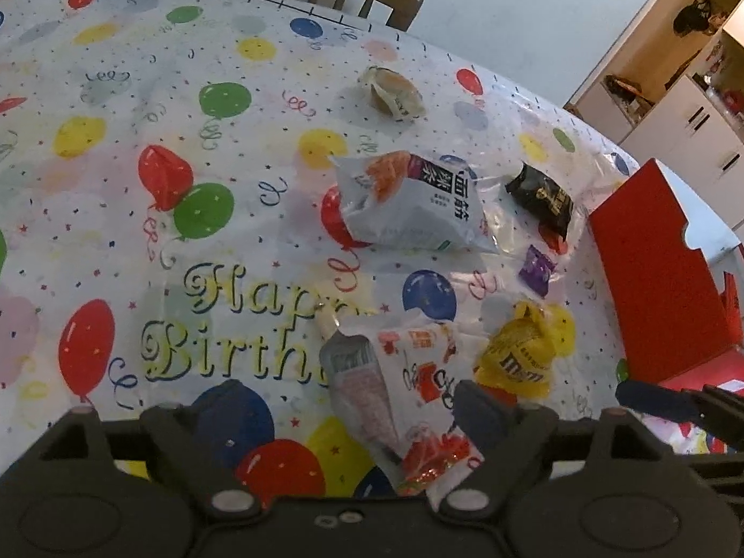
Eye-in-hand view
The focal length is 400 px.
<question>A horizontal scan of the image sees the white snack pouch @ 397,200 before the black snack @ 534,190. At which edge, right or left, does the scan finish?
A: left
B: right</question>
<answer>B</answer>
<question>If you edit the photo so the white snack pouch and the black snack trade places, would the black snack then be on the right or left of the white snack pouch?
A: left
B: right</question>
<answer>A</answer>
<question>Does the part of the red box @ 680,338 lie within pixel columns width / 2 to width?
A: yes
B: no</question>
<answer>A</answer>
